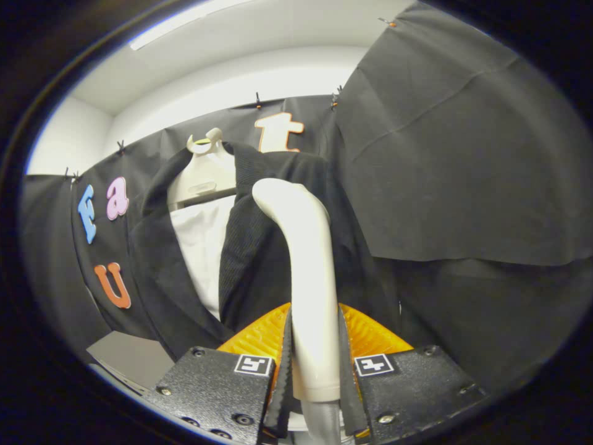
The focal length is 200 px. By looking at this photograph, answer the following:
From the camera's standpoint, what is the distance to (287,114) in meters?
0.80

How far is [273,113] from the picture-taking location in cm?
81.4

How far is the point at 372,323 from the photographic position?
0.10 metres

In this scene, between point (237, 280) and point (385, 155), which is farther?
point (385, 155)

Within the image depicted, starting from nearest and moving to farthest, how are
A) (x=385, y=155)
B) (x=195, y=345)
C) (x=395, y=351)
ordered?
(x=395, y=351), (x=195, y=345), (x=385, y=155)

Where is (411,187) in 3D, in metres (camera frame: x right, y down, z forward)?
(0.285, -0.103, 0.432)

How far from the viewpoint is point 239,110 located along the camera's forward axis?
0.79m

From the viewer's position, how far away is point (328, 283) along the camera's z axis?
121 millimetres

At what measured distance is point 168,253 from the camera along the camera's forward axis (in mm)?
242

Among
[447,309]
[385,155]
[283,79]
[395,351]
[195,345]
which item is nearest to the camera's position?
[395,351]

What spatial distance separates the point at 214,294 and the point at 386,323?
0.921 feet

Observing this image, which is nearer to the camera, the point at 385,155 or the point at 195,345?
the point at 195,345

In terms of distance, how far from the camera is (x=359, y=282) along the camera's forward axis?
0.921 ft

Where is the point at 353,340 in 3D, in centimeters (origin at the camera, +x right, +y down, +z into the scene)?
(2.8, 7.2, 8.4)

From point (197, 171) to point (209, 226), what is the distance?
0.376ft

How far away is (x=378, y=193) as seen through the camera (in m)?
0.56

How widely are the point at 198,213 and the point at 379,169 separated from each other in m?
0.51

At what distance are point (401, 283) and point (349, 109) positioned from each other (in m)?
0.78

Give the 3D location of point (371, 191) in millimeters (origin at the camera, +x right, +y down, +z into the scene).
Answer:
(237, -113, 596)

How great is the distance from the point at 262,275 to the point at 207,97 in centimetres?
108.3

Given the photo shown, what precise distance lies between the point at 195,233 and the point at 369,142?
593 mm

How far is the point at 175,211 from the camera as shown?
27.3 cm
